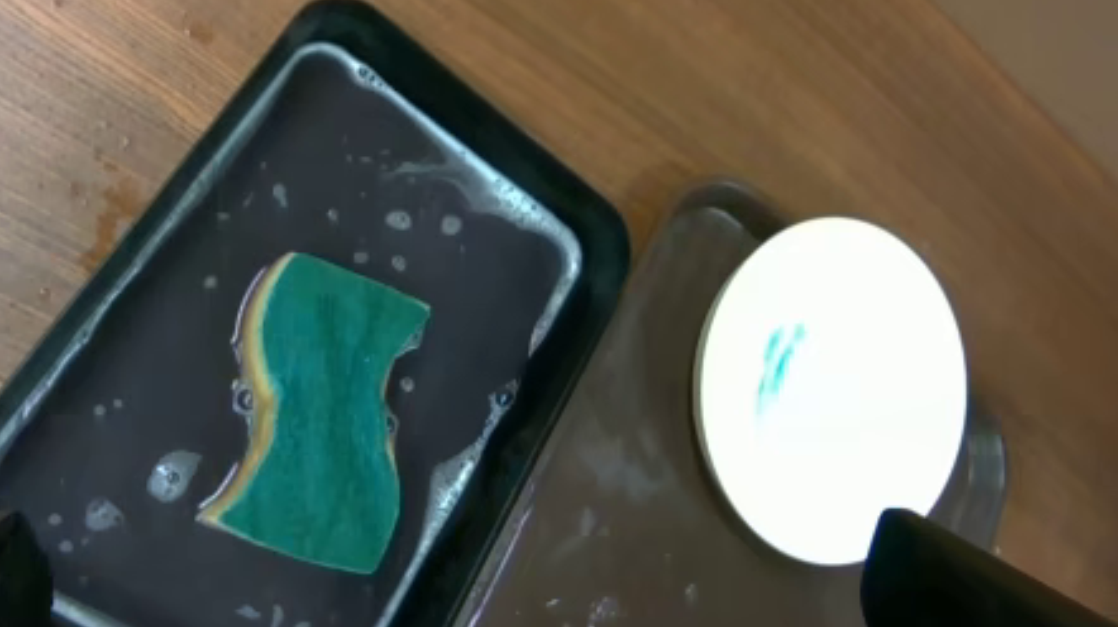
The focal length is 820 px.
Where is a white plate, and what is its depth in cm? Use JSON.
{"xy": [828, 350], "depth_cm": 46.7}
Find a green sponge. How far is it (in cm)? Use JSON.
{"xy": [307, 501], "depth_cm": 34.3}
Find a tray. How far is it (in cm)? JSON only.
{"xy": [357, 165], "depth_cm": 37.5}
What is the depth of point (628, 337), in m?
0.424
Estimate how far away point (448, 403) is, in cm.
37.6
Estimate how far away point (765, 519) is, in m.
0.434
